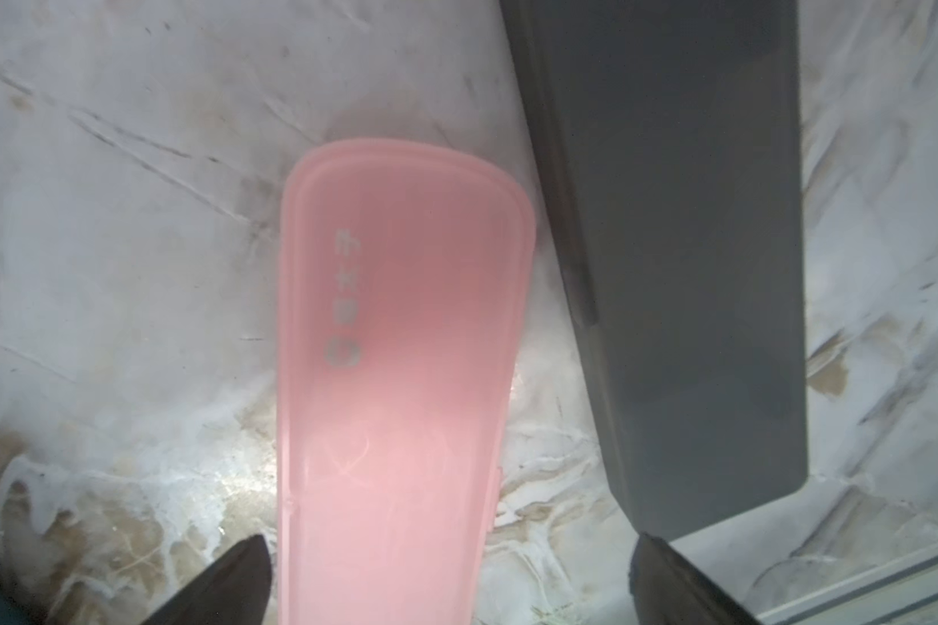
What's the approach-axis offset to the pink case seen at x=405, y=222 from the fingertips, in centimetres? ~5.3 centimetres
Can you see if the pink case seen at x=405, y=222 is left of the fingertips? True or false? true
